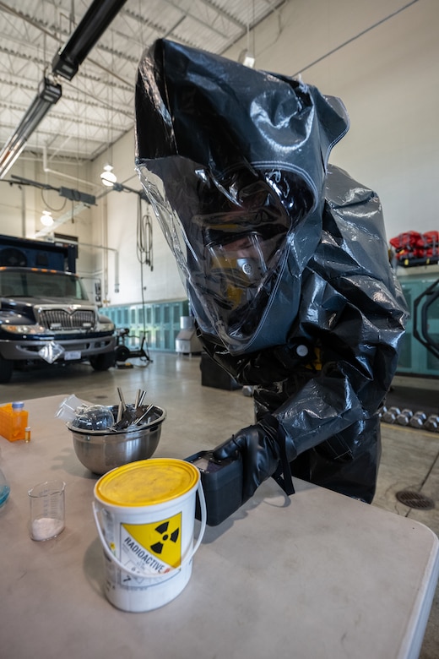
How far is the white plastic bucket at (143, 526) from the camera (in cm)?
37.9
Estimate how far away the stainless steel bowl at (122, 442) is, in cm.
67.8
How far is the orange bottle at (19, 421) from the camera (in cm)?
95.7
